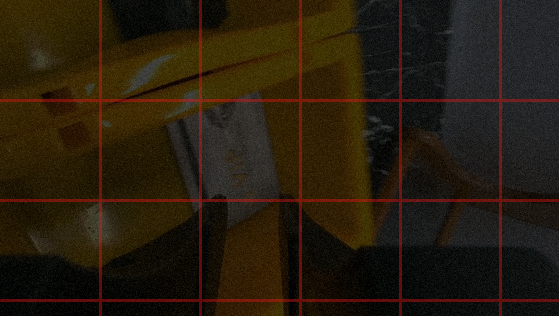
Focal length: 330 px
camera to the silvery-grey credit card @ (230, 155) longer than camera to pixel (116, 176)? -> yes
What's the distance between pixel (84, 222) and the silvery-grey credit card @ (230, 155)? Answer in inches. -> 3.4 inches
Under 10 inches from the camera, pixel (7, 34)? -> yes
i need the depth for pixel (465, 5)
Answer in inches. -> 14.6 inches
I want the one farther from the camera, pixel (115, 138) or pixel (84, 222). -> pixel (84, 222)
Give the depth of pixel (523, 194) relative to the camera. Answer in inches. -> 13.0 inches
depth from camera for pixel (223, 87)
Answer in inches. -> 4.4 inches
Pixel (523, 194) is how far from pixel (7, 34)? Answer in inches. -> 16.2 inches
